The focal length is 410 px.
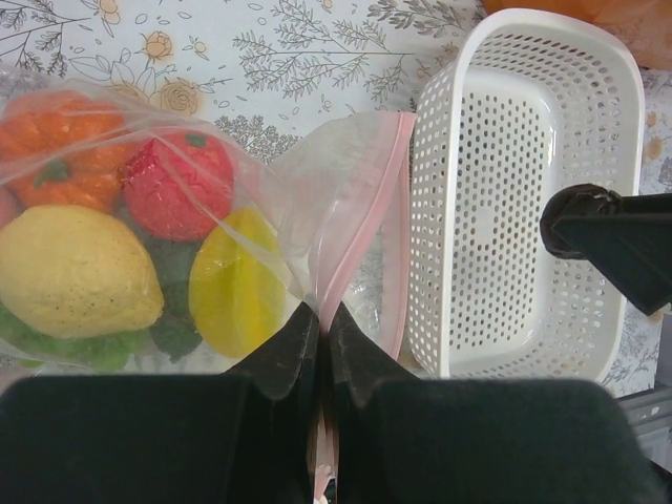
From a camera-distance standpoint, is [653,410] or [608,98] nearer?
[608,98]

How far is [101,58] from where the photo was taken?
285mm

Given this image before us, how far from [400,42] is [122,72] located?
240 mm

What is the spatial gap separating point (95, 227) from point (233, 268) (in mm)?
79

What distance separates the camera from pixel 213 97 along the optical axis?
0.318 meters

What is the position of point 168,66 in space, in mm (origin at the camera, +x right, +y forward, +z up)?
(-118, 302, 140)

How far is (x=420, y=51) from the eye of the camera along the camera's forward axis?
387 mm

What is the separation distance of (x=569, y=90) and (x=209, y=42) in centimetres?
36.5

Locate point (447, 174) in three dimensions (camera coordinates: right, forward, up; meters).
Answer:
(0.091, 0.311, 0.061)

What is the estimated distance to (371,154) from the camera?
164 millimetres

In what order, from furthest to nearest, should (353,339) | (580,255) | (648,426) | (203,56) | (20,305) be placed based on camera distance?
(648,426), (203,56), (580,255), (20,305), (353,339)

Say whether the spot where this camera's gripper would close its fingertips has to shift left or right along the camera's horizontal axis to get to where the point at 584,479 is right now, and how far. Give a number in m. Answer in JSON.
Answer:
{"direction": "right", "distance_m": 0.019}

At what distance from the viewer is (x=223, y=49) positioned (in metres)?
0.317

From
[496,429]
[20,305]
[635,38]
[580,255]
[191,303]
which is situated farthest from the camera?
[635,38]

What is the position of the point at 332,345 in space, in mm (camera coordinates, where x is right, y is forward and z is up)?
(1, 96, -21)

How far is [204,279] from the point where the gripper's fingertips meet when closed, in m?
0.127

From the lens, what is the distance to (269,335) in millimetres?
260

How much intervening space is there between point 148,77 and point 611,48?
398mm

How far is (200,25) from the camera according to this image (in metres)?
0.308

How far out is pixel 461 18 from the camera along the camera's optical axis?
1.315 feet

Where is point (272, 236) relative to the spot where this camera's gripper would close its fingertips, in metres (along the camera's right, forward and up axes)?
(-0.034, 0.112, 0.030)

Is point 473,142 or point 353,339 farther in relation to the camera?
point 473,142

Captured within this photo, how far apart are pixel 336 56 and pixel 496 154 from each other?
0.653ft

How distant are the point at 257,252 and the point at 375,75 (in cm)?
21.6

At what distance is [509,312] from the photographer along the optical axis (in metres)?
0.472

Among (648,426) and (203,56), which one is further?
(648,426)

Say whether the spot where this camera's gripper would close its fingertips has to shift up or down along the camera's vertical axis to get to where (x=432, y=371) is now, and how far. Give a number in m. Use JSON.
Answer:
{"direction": "down", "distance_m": 0.083}
